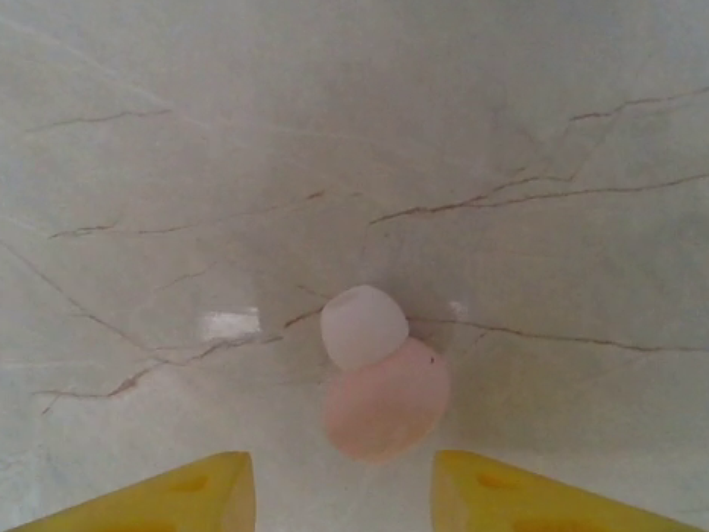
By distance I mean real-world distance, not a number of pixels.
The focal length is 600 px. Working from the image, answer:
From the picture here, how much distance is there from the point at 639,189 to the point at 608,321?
0.78 inches

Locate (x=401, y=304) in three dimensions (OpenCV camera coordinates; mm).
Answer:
(7, 6, 88)

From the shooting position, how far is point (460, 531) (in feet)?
0.242

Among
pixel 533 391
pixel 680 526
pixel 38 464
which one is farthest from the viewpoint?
pixel 38 464

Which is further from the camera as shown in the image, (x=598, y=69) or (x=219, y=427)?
(x=219, y=427)

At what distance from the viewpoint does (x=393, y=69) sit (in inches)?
2.83

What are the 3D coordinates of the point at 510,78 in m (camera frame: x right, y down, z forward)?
(0.018, -0.022, 0.070)

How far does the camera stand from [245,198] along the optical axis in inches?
3.33

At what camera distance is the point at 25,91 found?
8.3 centimetres

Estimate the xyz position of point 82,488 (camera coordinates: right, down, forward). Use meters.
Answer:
(-0.059, 0.049, 0.128)

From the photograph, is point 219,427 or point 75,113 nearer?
point 75,113

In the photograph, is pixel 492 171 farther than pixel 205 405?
No

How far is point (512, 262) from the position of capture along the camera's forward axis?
3.22 inches

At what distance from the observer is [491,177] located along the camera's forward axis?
76 millimetres

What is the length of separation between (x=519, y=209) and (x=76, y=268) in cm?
7.1

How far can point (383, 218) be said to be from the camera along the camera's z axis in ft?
0.269

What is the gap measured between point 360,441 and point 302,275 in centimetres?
2.6

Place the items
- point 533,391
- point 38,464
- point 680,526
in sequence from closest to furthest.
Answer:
point 680,526, point 533,391, point 38,464

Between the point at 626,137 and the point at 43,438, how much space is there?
121 mm

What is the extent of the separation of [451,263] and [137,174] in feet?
0.155

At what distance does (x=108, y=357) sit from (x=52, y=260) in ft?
0.067

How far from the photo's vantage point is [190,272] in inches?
3.67

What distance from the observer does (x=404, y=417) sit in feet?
0.281
